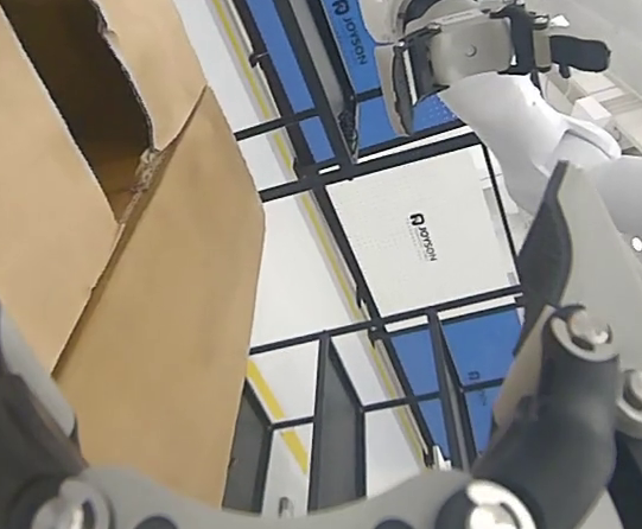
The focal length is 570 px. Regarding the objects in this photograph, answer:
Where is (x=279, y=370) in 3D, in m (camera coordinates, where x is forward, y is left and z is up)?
(2.548, 0.180, -0.443)

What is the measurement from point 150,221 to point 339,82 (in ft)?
3.429

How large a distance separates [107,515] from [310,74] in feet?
3.048

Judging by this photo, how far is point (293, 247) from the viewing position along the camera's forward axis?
3153 millimetres

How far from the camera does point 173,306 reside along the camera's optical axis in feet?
0.917

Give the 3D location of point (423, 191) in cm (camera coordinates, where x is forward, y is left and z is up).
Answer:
(349.1, -61.9, 44.1)

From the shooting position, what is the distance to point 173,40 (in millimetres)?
351

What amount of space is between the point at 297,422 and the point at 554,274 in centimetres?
214.2

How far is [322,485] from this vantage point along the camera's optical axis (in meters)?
1.484

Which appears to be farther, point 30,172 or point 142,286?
point 142,286

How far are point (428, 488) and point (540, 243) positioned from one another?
0.064 meters

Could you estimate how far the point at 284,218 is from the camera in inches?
123.10

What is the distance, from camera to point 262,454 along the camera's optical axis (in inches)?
81.33

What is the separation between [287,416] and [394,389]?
1.725 meters

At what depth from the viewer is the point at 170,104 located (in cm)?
32.6

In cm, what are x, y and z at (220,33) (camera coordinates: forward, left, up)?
(288.6, 54.1, 123.2)

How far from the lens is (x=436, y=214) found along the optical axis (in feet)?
11.749

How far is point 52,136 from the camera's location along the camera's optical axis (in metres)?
0.219

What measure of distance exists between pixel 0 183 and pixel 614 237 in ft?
0.607
